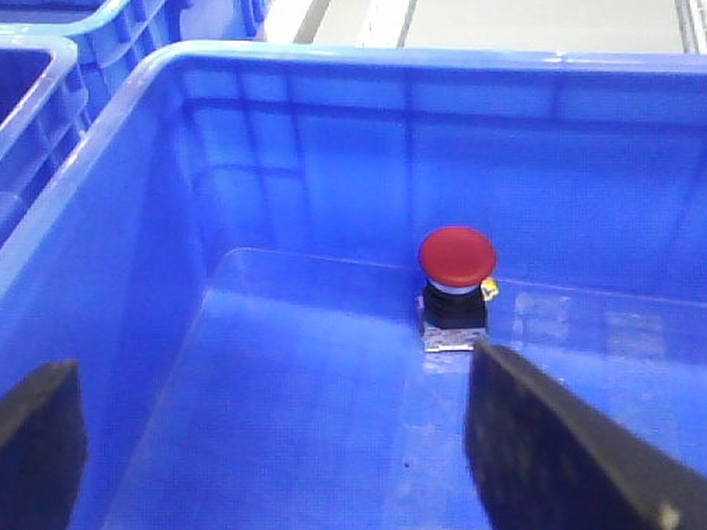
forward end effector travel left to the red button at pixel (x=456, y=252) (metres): 0.219
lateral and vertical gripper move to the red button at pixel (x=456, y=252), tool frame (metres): right 0.096 / down 0.068
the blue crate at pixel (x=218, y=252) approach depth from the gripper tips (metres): 0.320
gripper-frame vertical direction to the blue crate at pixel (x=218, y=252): down
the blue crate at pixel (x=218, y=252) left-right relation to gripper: left
